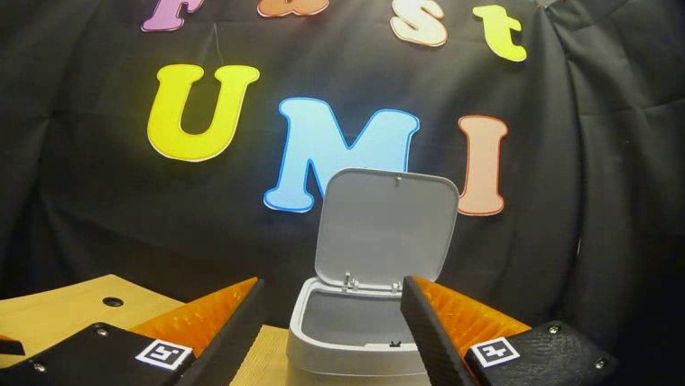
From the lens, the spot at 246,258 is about 25.2 inches away.
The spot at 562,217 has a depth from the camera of 27.0 inches.
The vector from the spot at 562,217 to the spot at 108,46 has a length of 58.9 inches.
